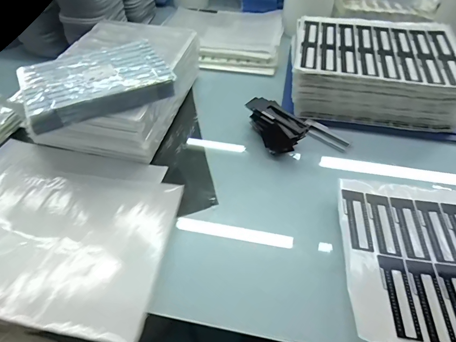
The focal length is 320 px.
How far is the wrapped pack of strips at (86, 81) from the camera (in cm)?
44.0
